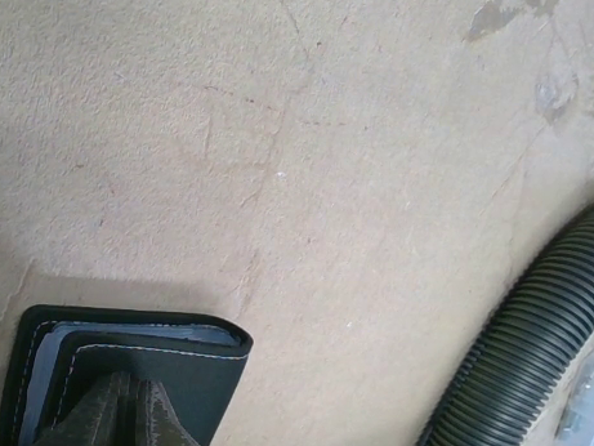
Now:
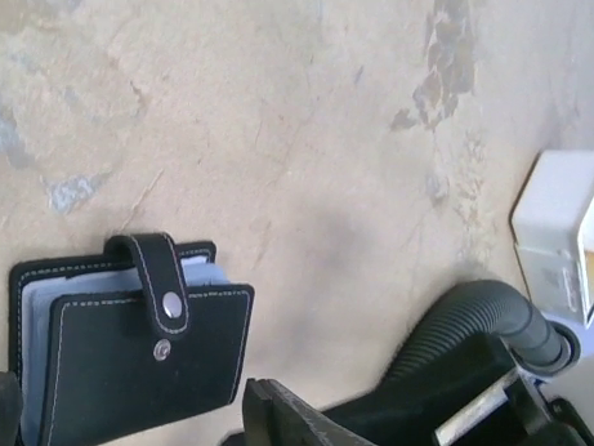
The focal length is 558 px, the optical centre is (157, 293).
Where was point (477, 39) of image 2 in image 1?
out of view
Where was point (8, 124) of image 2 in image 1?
out of view
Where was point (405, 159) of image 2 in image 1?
[496, 75]
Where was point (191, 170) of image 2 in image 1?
[89, 239]
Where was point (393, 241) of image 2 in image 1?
[479, 195]
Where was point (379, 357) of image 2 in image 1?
[463, 334]
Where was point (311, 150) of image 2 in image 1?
[317, 126]
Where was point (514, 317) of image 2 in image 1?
out of view
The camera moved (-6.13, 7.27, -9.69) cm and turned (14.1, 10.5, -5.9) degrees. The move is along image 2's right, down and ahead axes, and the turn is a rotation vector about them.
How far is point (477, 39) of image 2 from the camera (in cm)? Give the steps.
Same point in image 1: out of view, so can't triangulate
Estimated depth ~ 39.1 cm
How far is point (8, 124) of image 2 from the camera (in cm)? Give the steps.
Same point in image 1: out of view, so can't triangulate
Estimated depth ~ 18.3 cm
